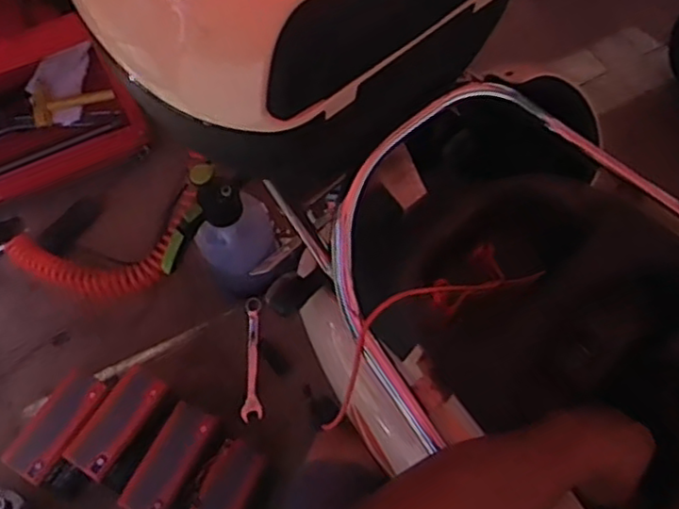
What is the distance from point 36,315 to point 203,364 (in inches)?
14.51

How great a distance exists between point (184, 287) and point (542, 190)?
2.790 ft

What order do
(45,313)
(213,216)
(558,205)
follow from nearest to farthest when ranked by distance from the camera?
1. (558,205)
2. (213,216)
3. (45,313)

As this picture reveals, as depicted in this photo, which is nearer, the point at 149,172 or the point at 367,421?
the point at 367,421

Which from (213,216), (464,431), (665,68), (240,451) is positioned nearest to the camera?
(464,431)

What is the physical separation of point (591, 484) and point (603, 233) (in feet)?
0.741

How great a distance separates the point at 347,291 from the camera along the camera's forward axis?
57.4 centimetres

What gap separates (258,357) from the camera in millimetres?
1282

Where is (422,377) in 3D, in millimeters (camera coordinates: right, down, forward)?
(71, 105, 581)

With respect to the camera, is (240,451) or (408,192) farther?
(240,451)

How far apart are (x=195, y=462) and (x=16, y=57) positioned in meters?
0.747

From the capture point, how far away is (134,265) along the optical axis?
133.9 cm

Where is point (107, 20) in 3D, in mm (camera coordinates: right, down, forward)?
(-167, -169, 490)

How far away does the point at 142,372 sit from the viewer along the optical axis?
110.7 cm

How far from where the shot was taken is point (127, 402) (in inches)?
42.80

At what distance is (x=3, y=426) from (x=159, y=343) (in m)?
0.304

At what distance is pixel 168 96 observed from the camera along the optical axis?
498mm

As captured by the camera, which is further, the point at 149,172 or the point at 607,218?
the point at 149,172

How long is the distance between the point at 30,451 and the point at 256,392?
384 mm

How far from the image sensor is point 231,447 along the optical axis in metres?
1.008

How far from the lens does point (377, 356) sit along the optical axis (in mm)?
571

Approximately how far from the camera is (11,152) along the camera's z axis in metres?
1.407

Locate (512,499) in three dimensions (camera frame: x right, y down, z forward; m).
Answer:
(0.115, 0.163, 0.452)
